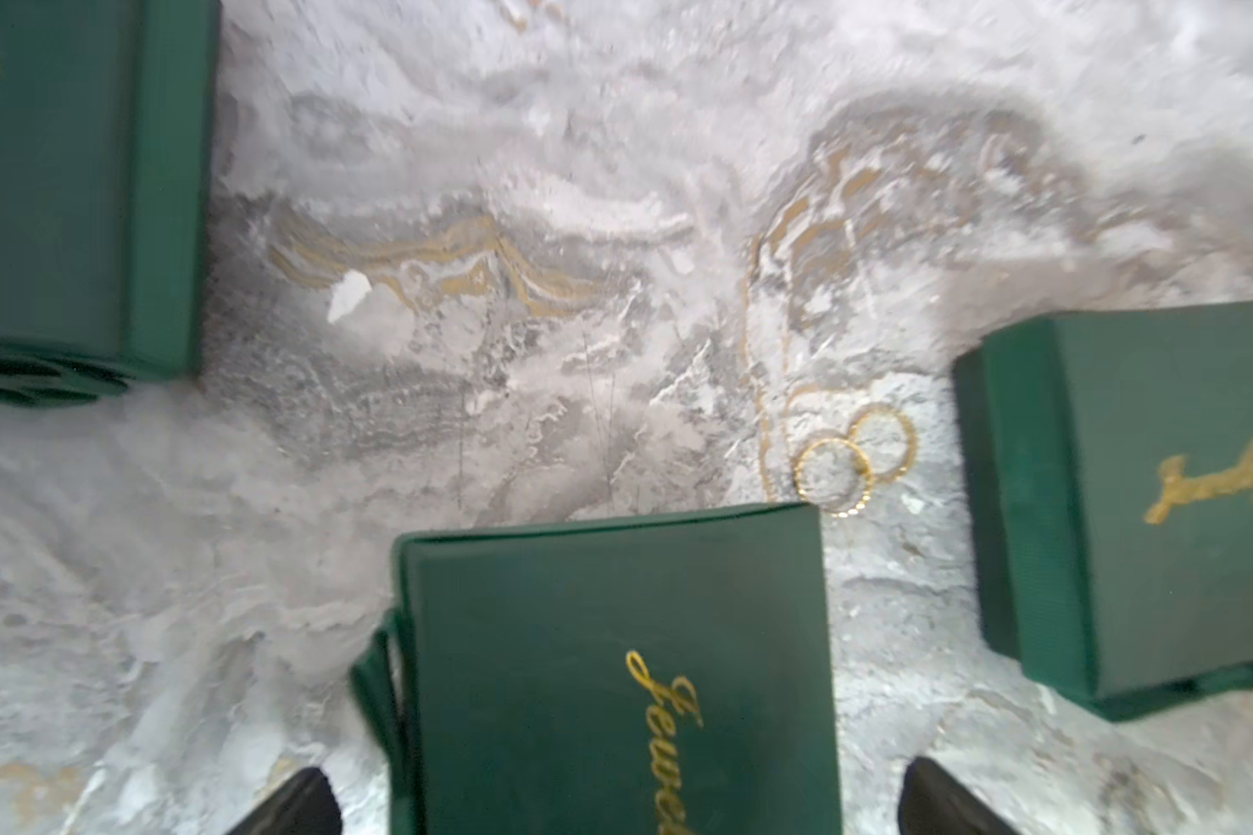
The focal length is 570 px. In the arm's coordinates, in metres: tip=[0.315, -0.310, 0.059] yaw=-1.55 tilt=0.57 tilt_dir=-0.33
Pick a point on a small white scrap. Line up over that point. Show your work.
Small white scrap: pixel (352, 290)
Where the gripper would land: (617, 788)
Error right in the picture ~ -0.053 m
Error up in the picture ~ 0.091 m
Picture right, in the arm's axes = (cos(yaw), sin(yaw)) = (cos(-1.55), sin(-1.55)) = (0.021, -1.000)
Picture up, in the arm's axes = (-sin(yaw), cos(yaw)) = (1.000, 0.021)
Move = error right * picture right + error up * picture up = -0.053 * (0.021, -1.000) + 0.091 * (1.000, 0.021) = (0.090, 0.055) m
Goal = tip + move = (0.315, -0.310) + (0.090, 0.055) = (0.405, -0.255) m
Length of the move = sqrt(0.090**2 + 0.055**2) = 0.105 m
Already lined up (within 0.02 m)? 0.105 >= 0.02, so no
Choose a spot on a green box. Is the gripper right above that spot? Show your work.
Green box: pixel (1143, 427)
Where the gripper would land: (617, 788)
Error right in the picture ~ 0.126 m
Error up in the picture ~ 0.060 m
Picture right, in the arm's axes = (cos(yaw), sin(yaw)) = (cos(-1.55), sin(-1.55)) = (0.021, -1.000)
Picture up, in the arm's axes = (-sin(yaw), cos(yaw)) = (1.000, 0.021)
Move = error right * picture right + error up * picture up = 0.126 * (0.021, -1.000) + 0.060 * (1.000, 0.021) = (0.063, -0.125) m
Goal = tip + move = (0.315, -0.310) + (0.063, -0.125) = (0.378, -0.435) m
Length of the move = sqrt(0.063**2 + (-0.125)**2) = 0.140 m
Lined up (within 0.02 m)? 0.140 >= 0.02, so no
